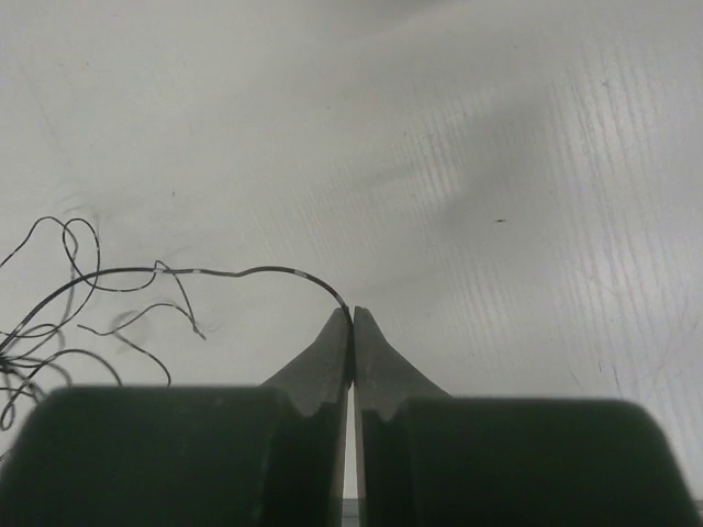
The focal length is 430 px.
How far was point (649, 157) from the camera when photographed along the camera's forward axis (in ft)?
0.629

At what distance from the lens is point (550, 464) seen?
0.030m

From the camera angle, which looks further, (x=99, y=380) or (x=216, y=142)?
(x=99, y=380)

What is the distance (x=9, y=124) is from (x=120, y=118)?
0.375ft

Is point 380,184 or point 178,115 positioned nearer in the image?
point 380,184

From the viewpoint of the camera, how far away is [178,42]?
0.254 metres

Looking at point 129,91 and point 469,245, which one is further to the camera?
point 129,91

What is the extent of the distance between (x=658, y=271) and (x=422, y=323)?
0.402ft

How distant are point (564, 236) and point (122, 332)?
0.338 metres

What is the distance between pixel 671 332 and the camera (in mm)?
212

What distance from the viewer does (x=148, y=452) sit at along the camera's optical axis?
3.1 centimetres

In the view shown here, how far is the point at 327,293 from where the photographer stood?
274 mm

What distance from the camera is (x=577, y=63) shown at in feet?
0.622

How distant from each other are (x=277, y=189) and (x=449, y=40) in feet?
0.412

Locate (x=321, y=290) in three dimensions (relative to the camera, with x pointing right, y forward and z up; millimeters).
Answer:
(-20, 275, -14)

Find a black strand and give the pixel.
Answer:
[220,271]

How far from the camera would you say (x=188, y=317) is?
0.324 meters

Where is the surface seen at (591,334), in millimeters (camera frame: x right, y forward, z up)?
(127, 226, -35)
